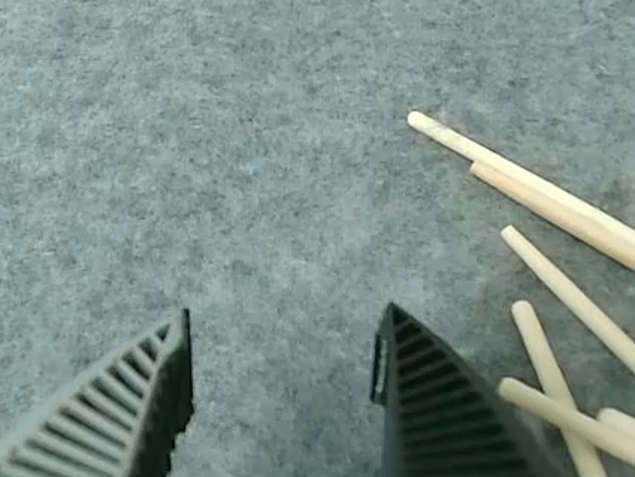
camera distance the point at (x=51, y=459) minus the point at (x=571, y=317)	-9.5cm
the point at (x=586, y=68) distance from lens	22.0cm
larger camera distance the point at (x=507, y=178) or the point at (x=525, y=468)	the point at (x=507, y=178)
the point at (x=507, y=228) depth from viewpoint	19.3cm
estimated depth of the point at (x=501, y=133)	20.9cm
